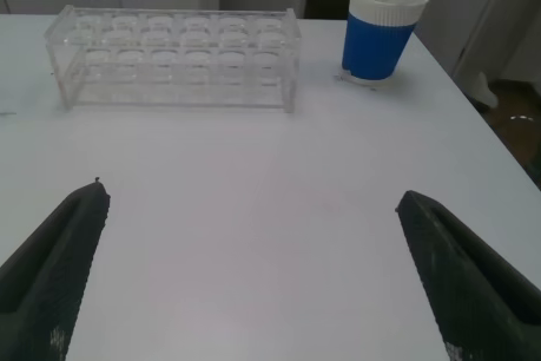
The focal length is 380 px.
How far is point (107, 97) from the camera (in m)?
0.40
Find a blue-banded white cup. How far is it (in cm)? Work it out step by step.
Location: (382, 19)
Opposite edges: (345, 35), (406, 43)
Span in pixels = √((406 - 345)² + (43 - 35)²) = 62 px
True span ≈ 6.3 cm
Distance = focal length × true span / span in pixels = 380 × 6.3 / 62 = 38.6 cm
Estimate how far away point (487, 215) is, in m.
0.30
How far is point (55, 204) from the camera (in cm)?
30.2
